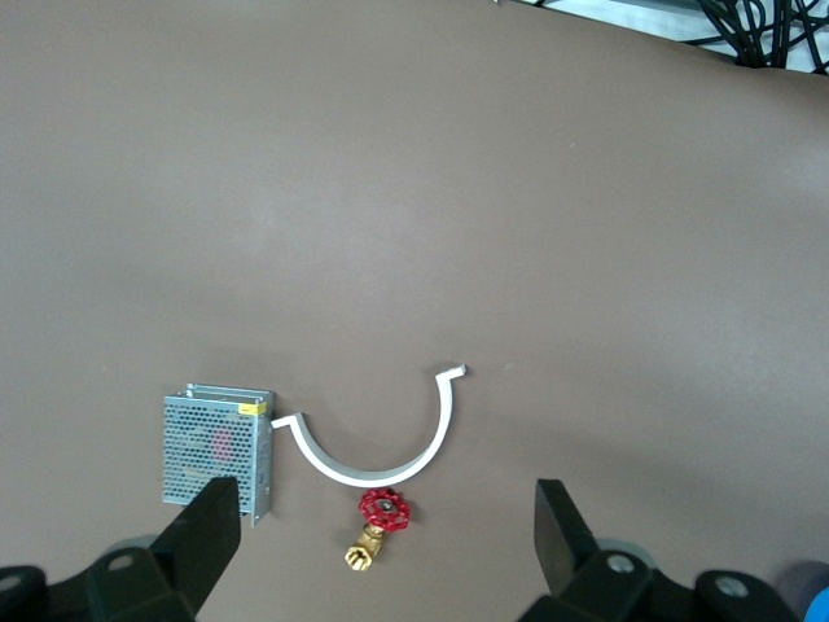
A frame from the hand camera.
Where does the red valve at (385, 509) sit relative to the end effector, in its frame, along all three axes? Measure in cm. -> Left: 2.2 centimeters, down: 14.8 centimeters, forward: 29.9 centimeters.
